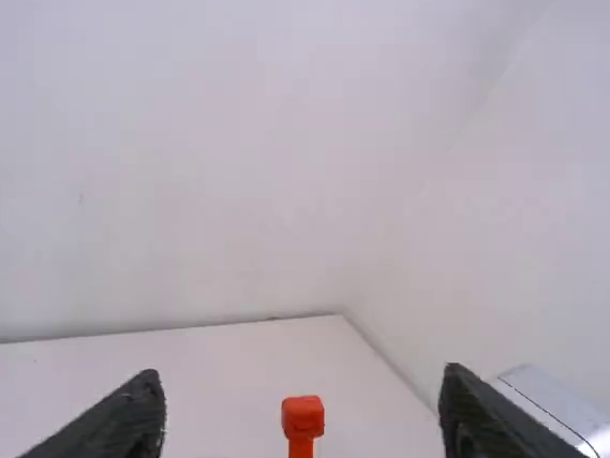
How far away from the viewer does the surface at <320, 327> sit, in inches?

36.7 inches.

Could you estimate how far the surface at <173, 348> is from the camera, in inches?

24.9 inches.

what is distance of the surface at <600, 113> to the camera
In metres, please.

0.742 metres.

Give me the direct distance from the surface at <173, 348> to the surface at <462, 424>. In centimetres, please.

61.6 centimetres.

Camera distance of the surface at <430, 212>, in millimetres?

924 millimetres.

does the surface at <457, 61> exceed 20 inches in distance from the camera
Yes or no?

Yes.

